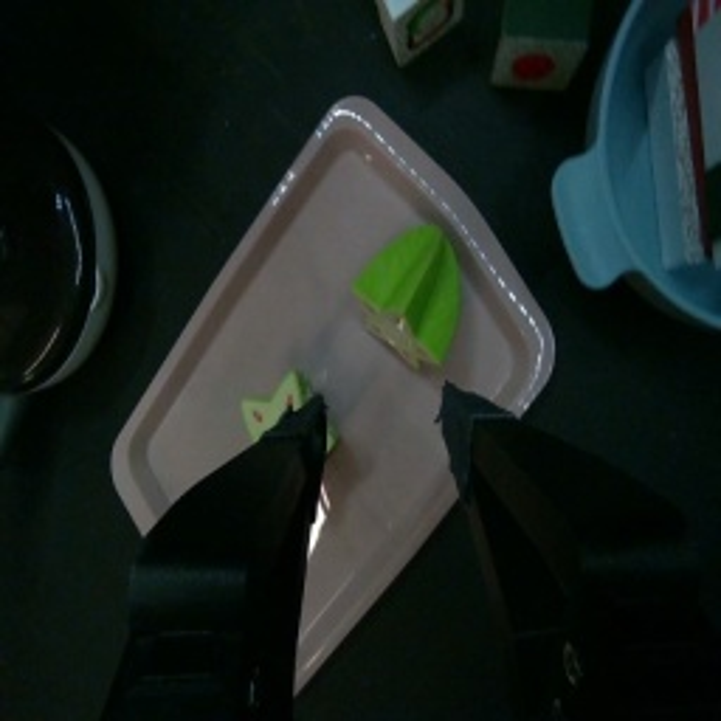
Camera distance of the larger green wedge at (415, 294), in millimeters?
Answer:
Maybe 190 mm.
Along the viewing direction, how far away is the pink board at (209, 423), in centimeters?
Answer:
Its depth is about 25.3 cm.
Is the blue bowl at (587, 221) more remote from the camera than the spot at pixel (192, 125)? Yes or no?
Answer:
No
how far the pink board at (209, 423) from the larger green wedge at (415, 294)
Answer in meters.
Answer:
Around 0.136 m.
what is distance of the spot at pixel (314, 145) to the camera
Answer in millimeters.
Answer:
Close to 229 mm.
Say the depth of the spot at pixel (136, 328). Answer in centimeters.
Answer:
It's roughly 25.9 cm from the lens.
